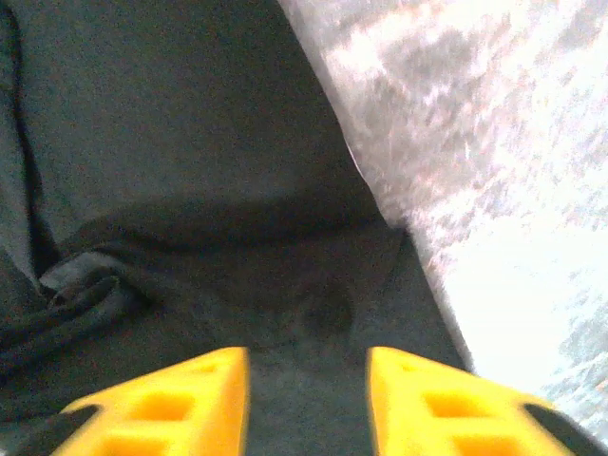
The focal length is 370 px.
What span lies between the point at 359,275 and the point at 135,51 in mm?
116

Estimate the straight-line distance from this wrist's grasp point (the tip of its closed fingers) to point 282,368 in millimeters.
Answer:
68

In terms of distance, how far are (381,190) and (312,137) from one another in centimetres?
3.0

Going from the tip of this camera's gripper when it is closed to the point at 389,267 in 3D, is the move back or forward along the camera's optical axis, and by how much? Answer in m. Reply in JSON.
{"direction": "forward", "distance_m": 0.041}

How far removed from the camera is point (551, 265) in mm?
122

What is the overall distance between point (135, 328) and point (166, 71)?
0.345ft

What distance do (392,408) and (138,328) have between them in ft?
0.407

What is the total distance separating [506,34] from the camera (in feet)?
0.338

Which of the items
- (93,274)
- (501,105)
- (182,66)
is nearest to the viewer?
(501,105)

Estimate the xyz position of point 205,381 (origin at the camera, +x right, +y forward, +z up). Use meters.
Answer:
(-0.020, 0.073, -0.031)

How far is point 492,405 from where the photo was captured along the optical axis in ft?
0.209

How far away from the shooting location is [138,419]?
61 mm

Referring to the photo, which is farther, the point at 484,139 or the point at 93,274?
the point at 93,274

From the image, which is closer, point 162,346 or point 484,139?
point 484,139

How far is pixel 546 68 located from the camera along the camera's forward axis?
0.103m

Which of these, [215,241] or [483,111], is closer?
[483,111]

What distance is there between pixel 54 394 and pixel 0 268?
2.41 inches

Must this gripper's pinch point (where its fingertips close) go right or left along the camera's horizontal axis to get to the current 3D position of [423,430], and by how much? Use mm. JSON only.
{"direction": "right", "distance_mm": 17}

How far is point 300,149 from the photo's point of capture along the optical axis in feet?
0.429

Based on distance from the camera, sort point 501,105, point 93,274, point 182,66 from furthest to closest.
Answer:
point 93,274 > point 182,66 > point 501,105

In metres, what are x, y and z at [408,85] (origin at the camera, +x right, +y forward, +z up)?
(0.031, 0.115, 0.043)

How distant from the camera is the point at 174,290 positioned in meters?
0.152

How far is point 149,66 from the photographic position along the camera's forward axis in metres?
0.135

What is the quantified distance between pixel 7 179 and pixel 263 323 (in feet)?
0.397

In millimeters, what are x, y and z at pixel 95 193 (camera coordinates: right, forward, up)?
(-90, 156, 13)

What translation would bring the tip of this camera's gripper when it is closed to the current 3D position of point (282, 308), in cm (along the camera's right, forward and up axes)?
(-1.1, 5.6, 0.2)

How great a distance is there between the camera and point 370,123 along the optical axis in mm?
122
